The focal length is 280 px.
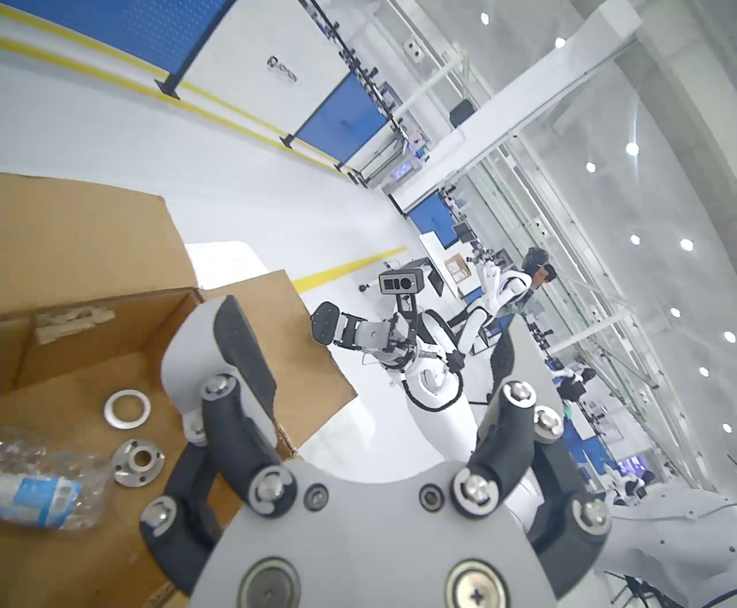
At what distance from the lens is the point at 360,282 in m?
2.79

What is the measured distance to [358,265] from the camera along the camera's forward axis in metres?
2.99

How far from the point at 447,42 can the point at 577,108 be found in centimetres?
344.8

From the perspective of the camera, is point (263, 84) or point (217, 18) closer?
point (217, 18)

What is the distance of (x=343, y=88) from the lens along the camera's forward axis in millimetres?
2829

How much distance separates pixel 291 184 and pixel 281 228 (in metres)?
0.85

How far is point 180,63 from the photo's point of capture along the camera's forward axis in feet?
5.56

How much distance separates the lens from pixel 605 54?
440.0 cm

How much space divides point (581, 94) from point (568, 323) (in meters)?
5.58

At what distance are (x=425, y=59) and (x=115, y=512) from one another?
8.74 metres

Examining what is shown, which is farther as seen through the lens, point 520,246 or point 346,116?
point 520,246

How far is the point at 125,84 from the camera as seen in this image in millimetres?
1493

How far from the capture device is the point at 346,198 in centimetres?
394.6

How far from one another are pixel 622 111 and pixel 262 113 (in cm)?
736.9

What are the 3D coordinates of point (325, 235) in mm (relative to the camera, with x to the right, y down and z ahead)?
(-495, -687, 2738)

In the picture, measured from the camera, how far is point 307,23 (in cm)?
195.5

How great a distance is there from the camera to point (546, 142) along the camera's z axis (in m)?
6.44

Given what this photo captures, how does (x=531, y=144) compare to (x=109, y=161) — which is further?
(x=531, y=144)

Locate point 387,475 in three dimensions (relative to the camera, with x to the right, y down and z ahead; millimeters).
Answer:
(67, 993, 1566)

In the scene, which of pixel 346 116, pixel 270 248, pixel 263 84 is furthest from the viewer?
pixel 346 116

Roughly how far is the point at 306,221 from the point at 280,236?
54.2 centimetres

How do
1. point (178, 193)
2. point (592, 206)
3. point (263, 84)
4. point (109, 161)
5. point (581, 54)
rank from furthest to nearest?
1. point (592, 206)
2. point (581, 54)
3. point (263, 84)
4. point (178, 193)
5. point (109, 161)

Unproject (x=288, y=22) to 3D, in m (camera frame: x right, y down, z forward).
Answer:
(-0.643, -2.056, 1.868)
